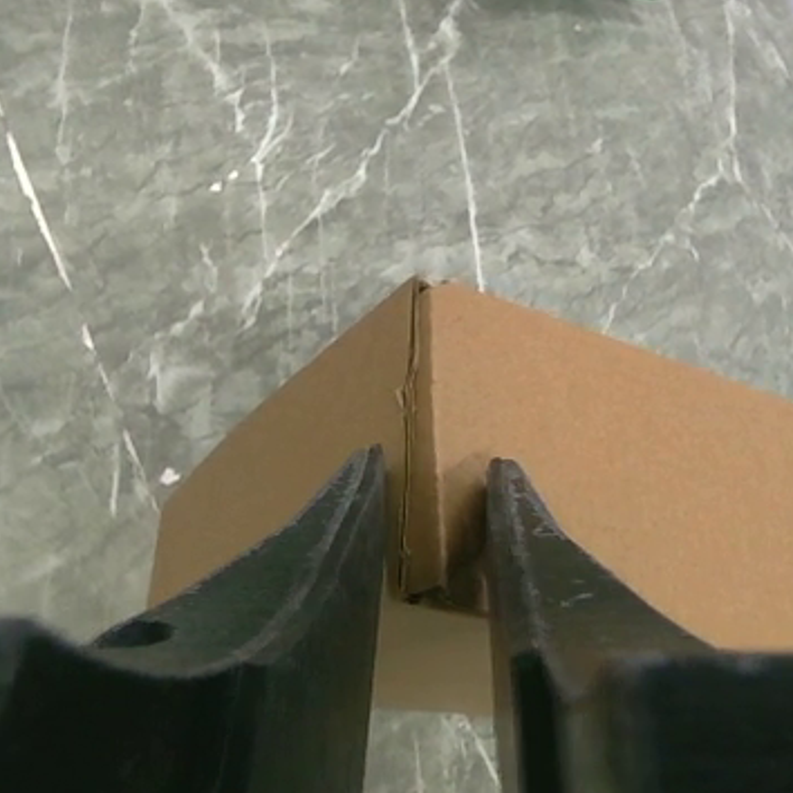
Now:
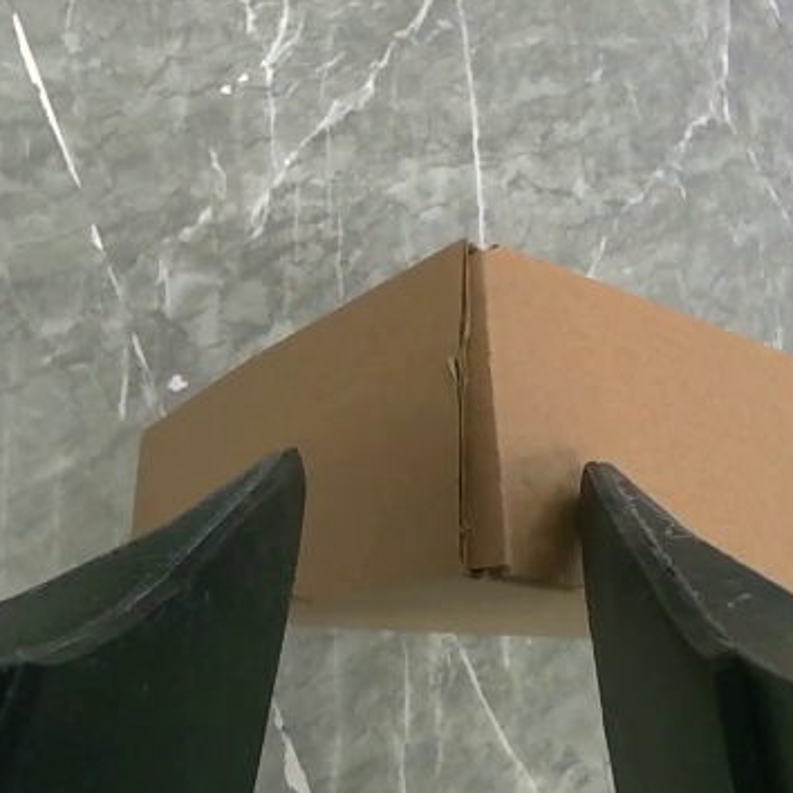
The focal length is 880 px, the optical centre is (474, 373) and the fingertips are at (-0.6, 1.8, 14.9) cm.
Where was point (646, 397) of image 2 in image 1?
[602, 433]
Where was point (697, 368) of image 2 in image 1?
[664, 406]
